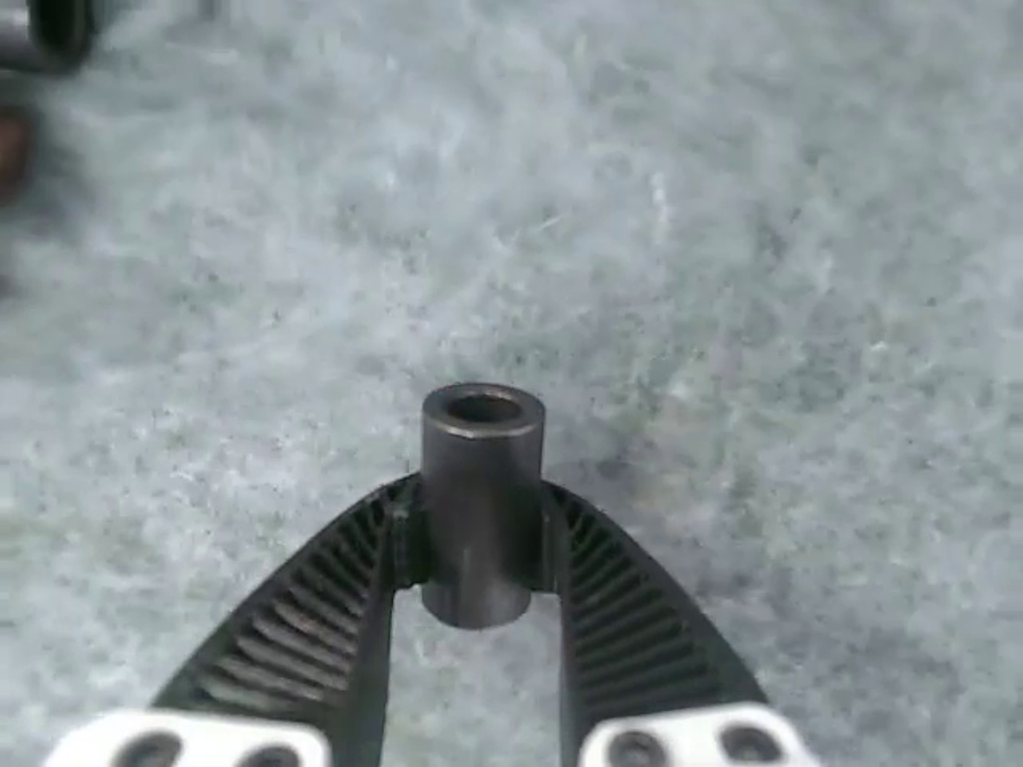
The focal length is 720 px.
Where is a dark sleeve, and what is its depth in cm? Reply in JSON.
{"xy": [481, 456], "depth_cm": 10.4}
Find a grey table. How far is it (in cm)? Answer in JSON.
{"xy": [768, 240], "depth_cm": 13.1}
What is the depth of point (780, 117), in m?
0.13
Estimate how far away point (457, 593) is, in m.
0.11
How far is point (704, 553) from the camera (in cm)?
14.0
